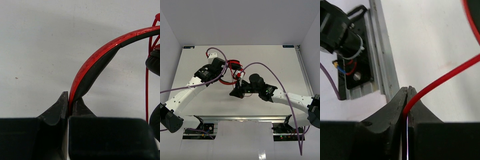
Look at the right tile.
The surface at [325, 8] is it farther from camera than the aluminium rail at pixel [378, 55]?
No.
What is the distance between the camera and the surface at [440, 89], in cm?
32.7 centimeters.
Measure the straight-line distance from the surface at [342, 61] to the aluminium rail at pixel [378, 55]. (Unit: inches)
3.7 inches.
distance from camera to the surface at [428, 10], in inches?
15.4 inches.
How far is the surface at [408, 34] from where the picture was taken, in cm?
39.7 centimeters.
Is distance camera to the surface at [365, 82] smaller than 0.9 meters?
Yes.
